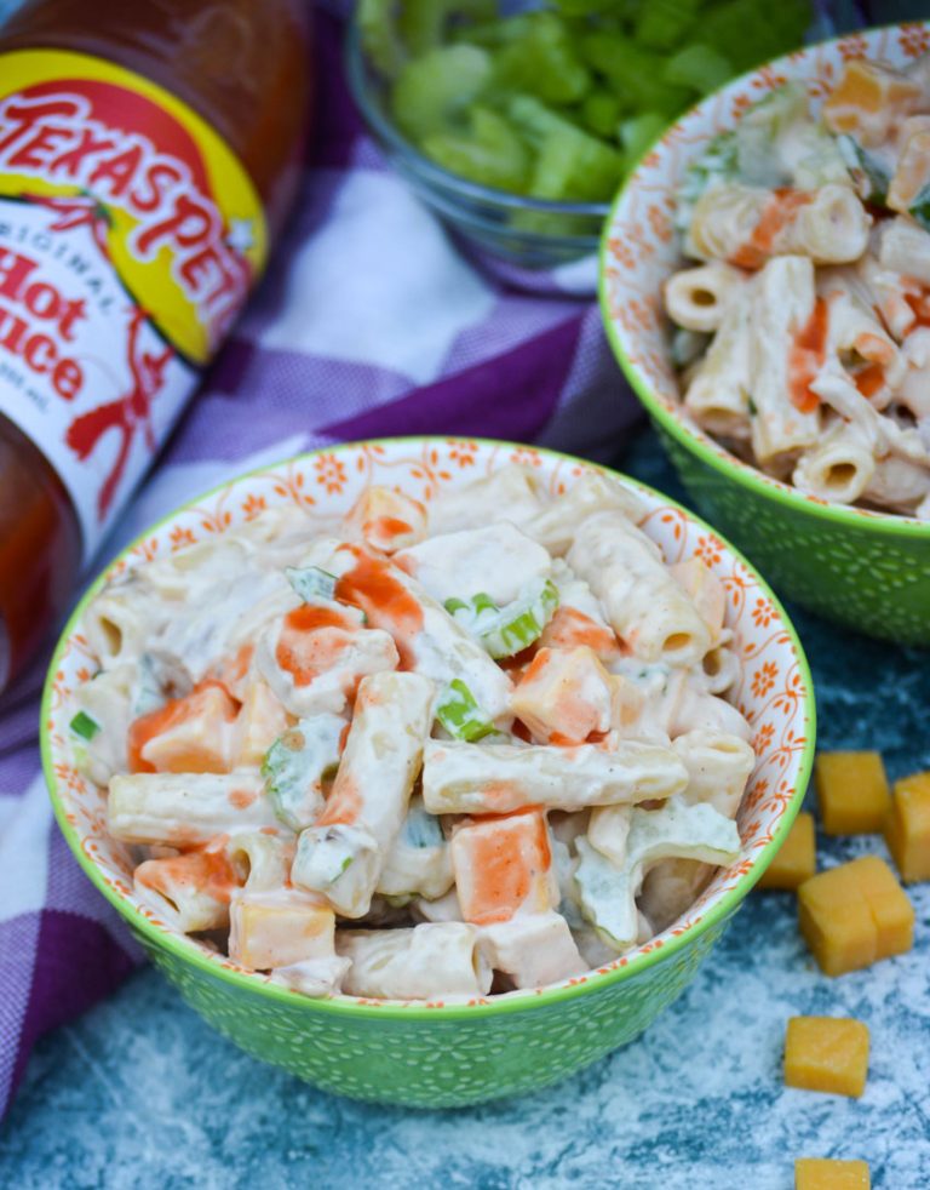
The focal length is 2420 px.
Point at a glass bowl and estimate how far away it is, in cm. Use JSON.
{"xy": [483, 206], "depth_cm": 49.6}
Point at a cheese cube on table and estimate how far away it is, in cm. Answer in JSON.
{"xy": [855, 915], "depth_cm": 39.9}
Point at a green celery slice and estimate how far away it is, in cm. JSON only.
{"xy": [302, 767], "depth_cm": 36.1}
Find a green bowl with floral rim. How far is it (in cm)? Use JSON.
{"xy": [477, 1025], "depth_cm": 34.5}
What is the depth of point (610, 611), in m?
0.38
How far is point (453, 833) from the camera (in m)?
0.36
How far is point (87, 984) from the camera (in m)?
0.41
